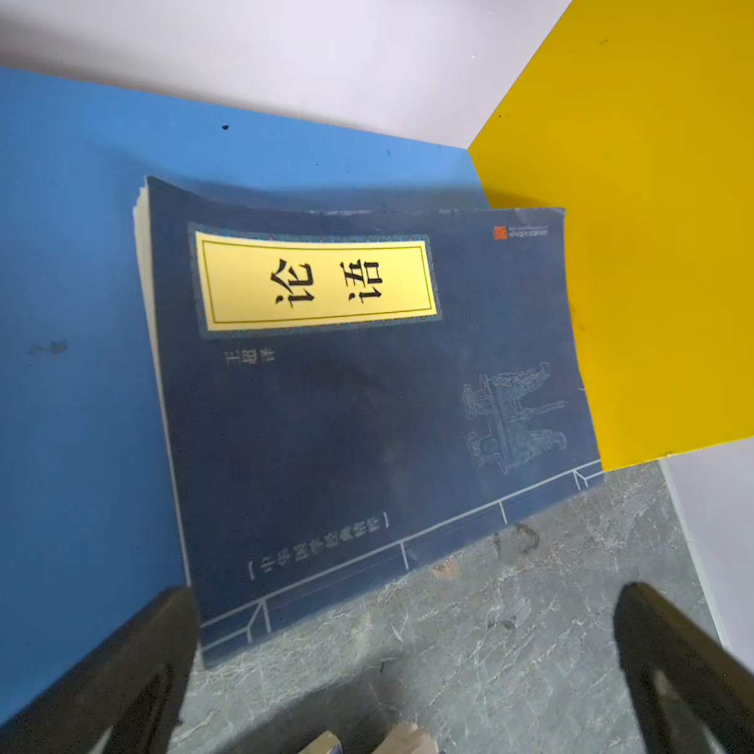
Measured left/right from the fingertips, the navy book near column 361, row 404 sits 0.012 metres left.
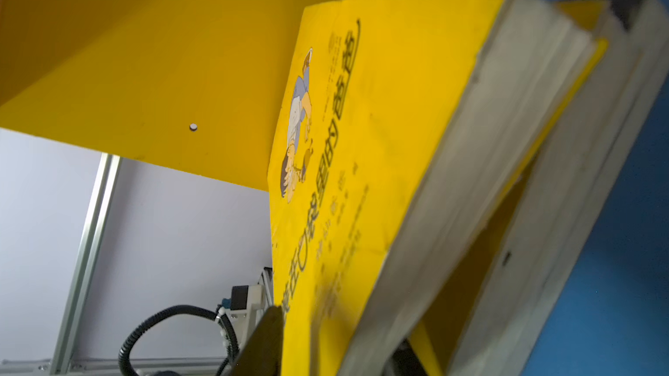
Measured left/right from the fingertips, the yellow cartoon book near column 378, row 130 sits 0.015 metres right.
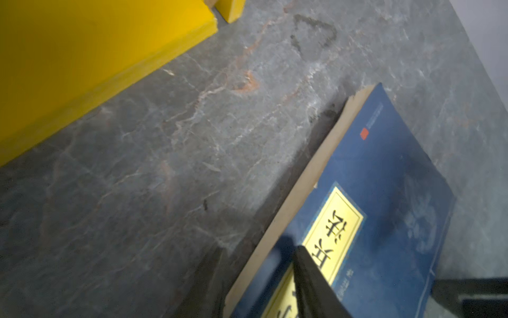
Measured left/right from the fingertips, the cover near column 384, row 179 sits 0.092 metres right.
